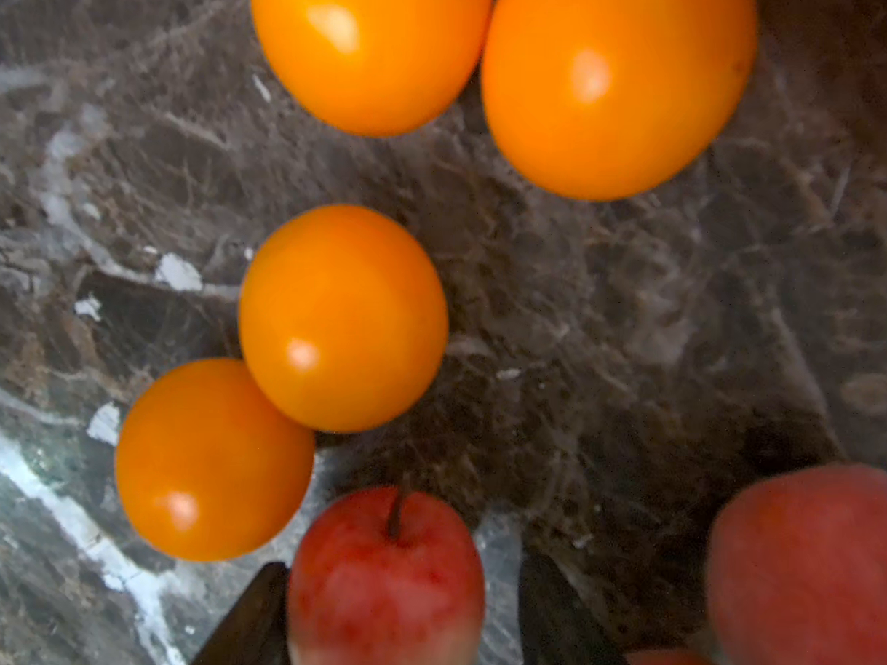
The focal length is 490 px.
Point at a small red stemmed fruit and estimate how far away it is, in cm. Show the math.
Location: (383, 631)
Edges: (287, 612), (484, 612)
Apparent span = 484 - 287 = 197 px
True span: about 3.3 cm
Distance = focal length * true span / apparent span = 490 * 3.3 / 197 = 8.2 cm
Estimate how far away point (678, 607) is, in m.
0.100
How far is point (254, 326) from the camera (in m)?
0.070
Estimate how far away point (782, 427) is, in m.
0.089
